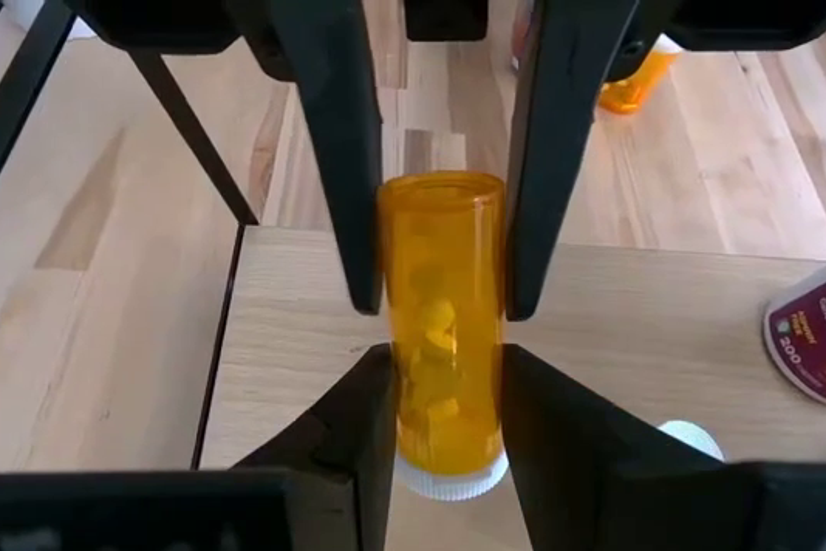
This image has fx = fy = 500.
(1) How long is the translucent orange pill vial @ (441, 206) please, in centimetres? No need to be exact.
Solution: 7 centimetres
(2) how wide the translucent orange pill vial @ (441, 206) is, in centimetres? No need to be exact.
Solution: 2 centimetres
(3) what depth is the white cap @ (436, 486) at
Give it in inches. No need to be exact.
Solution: 4 inches
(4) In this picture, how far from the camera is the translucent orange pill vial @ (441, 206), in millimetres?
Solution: 87 millimetres
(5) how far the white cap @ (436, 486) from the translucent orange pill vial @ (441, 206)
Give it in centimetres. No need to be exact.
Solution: 6 centimetres
